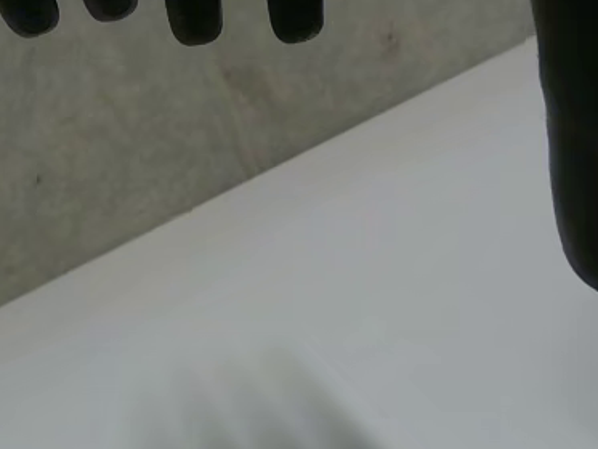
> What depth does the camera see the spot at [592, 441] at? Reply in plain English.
Roughly 23.5cm from the viewpoint.
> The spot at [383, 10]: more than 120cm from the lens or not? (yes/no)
No
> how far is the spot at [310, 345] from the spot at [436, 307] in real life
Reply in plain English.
7.3cm or so.
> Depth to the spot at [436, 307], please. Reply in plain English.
It's about 34.3cm away.
